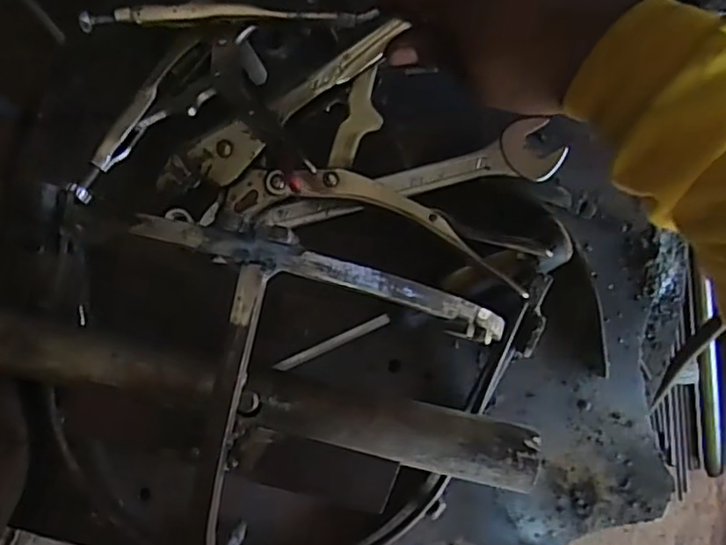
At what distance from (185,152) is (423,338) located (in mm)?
176

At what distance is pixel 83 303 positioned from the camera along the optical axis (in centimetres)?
36.1

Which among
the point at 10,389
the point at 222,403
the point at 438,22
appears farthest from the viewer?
the point at 10,389

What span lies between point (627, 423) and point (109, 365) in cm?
28.5

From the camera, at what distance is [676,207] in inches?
10.26

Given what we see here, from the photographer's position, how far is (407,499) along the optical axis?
0.351 m

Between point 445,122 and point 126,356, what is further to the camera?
point 445,122

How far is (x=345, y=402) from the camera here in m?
0.311

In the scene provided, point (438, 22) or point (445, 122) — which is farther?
point (445, 122)

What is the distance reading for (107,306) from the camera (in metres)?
0.369

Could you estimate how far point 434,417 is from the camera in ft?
1.006

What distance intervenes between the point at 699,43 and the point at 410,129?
17.4 cm

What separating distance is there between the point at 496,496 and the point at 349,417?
0.371ft

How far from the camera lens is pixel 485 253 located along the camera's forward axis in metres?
0.342

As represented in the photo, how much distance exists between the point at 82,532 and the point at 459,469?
0.681ft

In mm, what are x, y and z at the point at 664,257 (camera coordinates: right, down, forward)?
(178, -9, 370)

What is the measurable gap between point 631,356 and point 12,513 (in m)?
0.359

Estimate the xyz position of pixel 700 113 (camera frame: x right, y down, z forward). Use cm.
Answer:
(12.9, -6.1, 24.0)

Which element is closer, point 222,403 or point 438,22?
point 222,403

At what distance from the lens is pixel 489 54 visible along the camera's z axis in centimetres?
28.9

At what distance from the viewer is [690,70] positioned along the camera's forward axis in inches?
9.52

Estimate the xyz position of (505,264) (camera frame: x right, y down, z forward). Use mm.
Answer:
(78, -5, 341)

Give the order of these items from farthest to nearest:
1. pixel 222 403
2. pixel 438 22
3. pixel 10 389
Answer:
pixel 10 389 > pixel 438 22 > pixel 222 403
